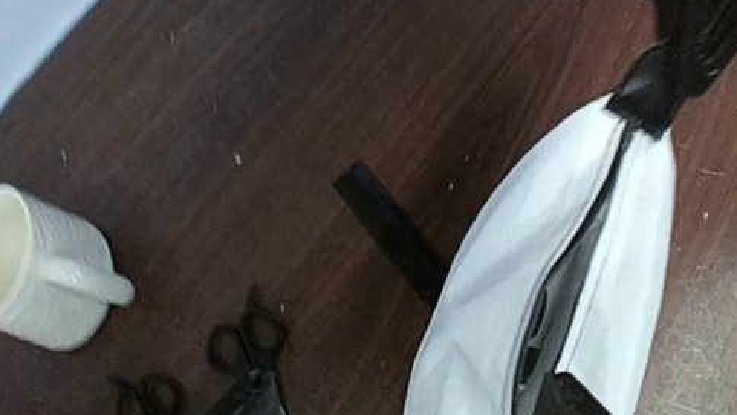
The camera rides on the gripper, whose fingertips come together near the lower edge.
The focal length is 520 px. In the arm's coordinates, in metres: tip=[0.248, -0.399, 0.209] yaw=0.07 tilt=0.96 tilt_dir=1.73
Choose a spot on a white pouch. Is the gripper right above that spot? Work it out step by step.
White pouch: at (462, 377)
Where the gripper would land: (442, 404)
Error right in the image ≈ 0.008 m
Error up in the image ≈ 0.009 m
Image right, in the arm's axes = (cos(yaw), sin(yaw)) = (cos(0.07), sin(0.07)) = (0.998, 0.070)
Image up, in the arm's axes = (-sin(yaw), cos(yaw)) = (-0.070, 0.998)
Move = error right × image right + error up × image up = 0.008 × (0.998, 0.070) + 0.009 × (-0.070, 0.998) = (0.007, 0.010) m
Target = tip + move = (0.248, -0.399) + (0.007, 0.010) = (0.255, -0.389) m
Distance to move = √(0.007² + 0.010²) = 0.012 m
Lined up (within 0.02 m)? 0.012 < 0.02, so yes
